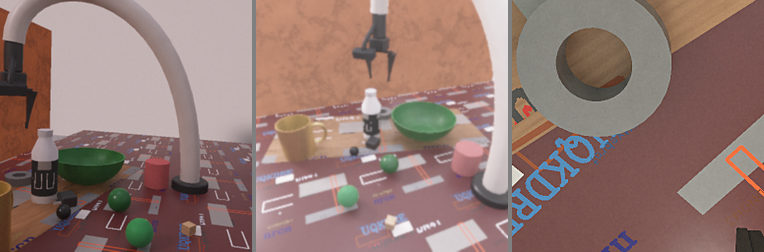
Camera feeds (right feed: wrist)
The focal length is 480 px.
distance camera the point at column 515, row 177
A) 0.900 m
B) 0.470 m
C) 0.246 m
C
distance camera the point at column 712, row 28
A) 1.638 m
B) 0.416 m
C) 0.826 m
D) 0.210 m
D
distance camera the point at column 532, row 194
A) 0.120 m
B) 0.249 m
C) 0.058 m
B
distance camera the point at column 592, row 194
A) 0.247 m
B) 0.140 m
A
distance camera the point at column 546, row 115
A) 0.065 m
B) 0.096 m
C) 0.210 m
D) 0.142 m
C
